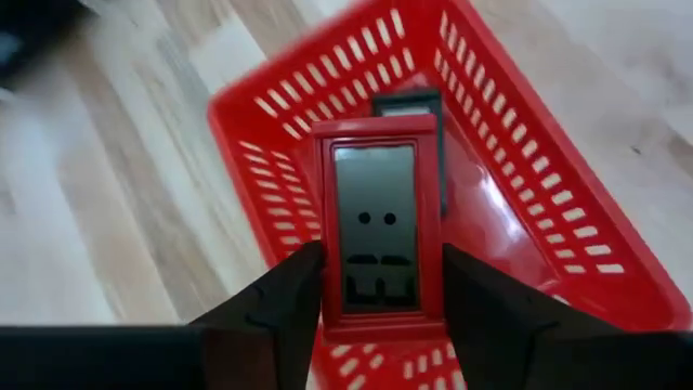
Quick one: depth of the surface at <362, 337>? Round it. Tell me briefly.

Relative to the camera, the surface at <362, 337> sits at a depth of 9 cm.

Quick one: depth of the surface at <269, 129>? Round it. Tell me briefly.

Relative to the camera, the surface at <269, 129> sits at a depth of 18 cm.

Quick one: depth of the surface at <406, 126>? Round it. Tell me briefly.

Relative to the camera, the surface at <406, 126> sits at a depth of 9 cm.

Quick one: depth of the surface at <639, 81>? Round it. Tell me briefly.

Relative to the camera, the surface at <639, 81> sits at a depth of 16 cm.

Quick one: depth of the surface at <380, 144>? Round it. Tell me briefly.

Relative to the camera, the surface at <380, 144> sits at a depth of 9 cm.

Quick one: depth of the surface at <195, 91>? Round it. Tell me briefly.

Relative to the camera, the surface at <195, 91> sits at a depth of 24 cm.

